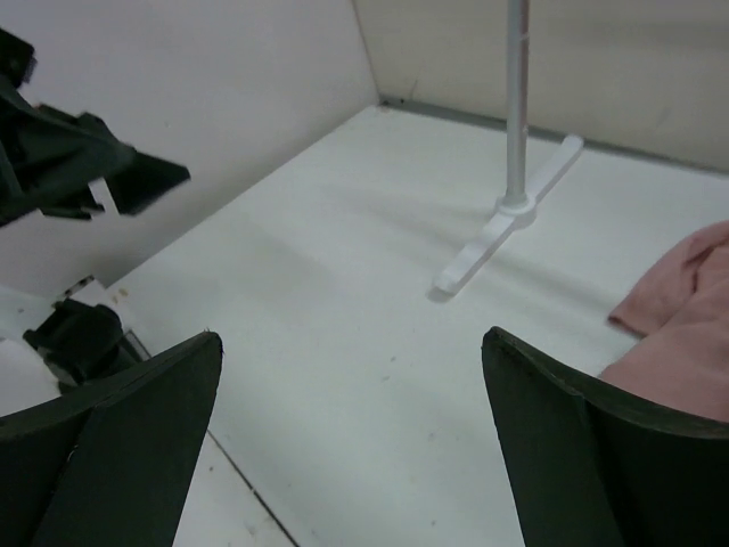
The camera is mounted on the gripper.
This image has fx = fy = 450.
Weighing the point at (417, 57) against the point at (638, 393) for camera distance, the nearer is the point at (638, 393).
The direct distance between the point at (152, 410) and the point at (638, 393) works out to 423 millimeters.
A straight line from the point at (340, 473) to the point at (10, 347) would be 652 millimeters long.
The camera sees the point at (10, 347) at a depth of 755 millimeters.
